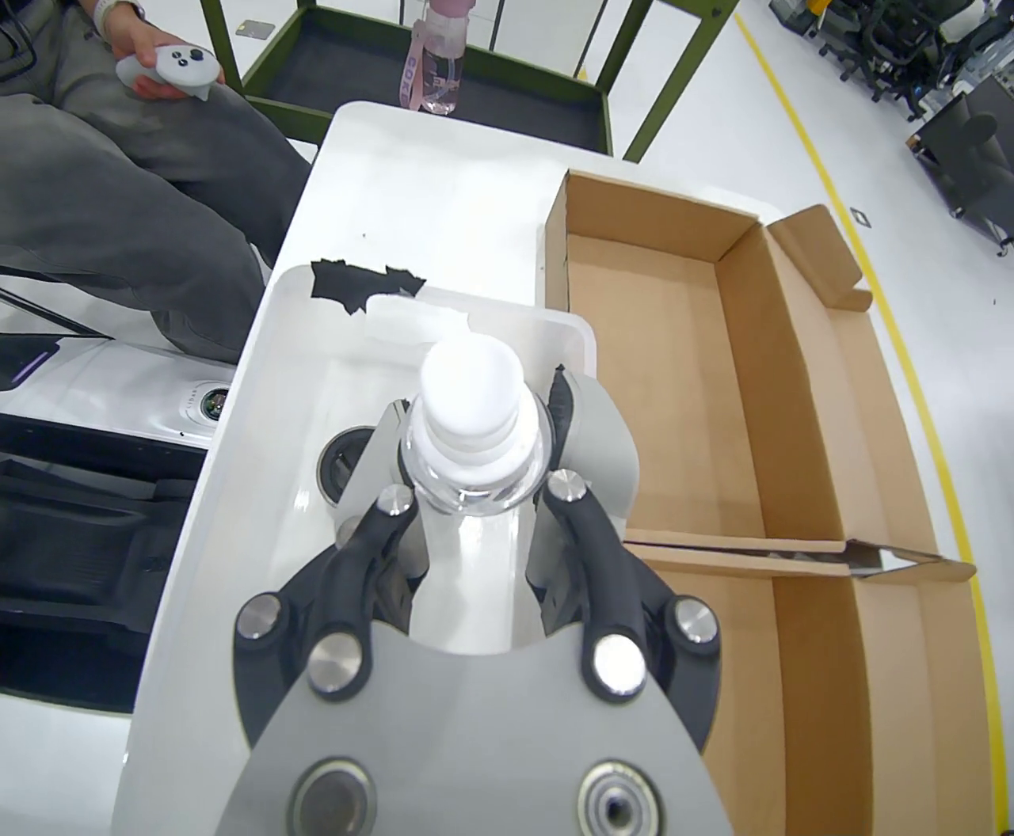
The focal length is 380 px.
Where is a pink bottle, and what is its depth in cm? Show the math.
Location: (434, 57)
Opposite edges: (409, 49), (463, 59)
Span in the image = √((463 - 409)² + (59 - 49)²) = 55 px
Real span ≈ 9.6 cm
Depth = focal length · real span / span in the image = 380 · 9.6 / 55 = 66.3 cm
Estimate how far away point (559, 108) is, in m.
0.799
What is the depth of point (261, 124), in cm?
48.8
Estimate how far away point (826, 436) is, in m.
0.291
